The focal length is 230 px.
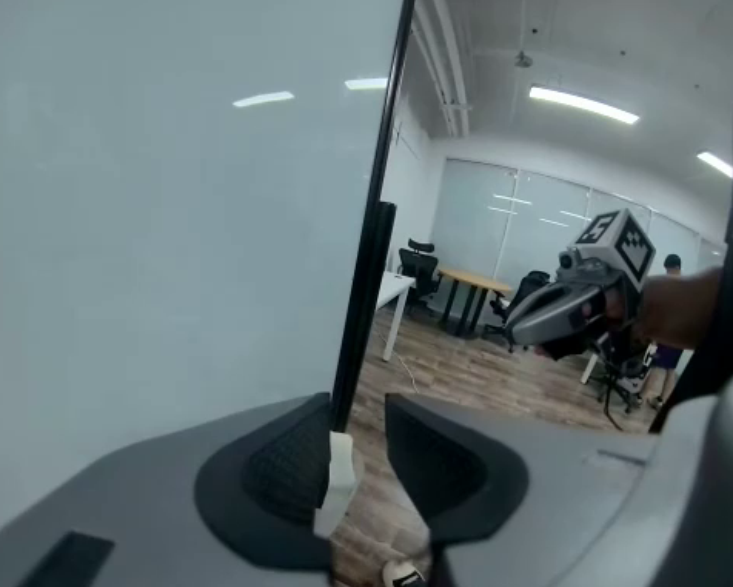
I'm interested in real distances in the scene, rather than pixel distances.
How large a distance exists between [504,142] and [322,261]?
157.41 inches

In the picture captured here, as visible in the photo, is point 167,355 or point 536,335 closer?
point 167,355

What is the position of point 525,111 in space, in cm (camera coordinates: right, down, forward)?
(239.0, -260.9, 250.3)

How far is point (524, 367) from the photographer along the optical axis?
2.40 metres

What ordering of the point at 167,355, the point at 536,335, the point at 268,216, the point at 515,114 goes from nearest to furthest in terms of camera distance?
the point at 167,355, the point at 268,216, the point at 536,335, the point at 515,114

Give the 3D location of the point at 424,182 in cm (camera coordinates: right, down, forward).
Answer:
(90.8, -170.1, 333.3)

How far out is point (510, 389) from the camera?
1.97 metres

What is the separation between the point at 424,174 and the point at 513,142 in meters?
1.44

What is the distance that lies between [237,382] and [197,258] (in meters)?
0.07

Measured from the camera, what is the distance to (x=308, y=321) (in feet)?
0.52

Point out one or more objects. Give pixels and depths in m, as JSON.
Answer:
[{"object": "white block", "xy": [338, 475], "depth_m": 0.158}]

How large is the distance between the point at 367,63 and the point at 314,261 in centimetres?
14.7

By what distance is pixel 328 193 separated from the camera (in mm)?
135

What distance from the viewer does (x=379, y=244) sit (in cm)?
21.3

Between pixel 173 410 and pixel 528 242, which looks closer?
pixel 173 410

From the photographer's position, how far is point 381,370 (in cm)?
192.7

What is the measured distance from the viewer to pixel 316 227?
5.30 inches

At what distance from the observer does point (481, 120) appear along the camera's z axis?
2835mm
